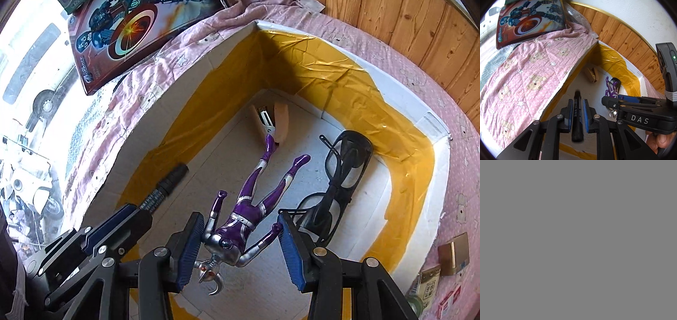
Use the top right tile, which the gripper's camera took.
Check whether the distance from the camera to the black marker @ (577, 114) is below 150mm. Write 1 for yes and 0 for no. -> 1
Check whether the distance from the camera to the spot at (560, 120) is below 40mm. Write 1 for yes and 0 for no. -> 0
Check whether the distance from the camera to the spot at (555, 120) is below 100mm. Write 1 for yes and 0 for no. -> 1
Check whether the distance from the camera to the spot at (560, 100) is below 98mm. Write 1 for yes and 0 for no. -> 0
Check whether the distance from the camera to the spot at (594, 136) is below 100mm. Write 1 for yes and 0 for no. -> 0
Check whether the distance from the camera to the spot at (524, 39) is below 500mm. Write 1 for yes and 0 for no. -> 1
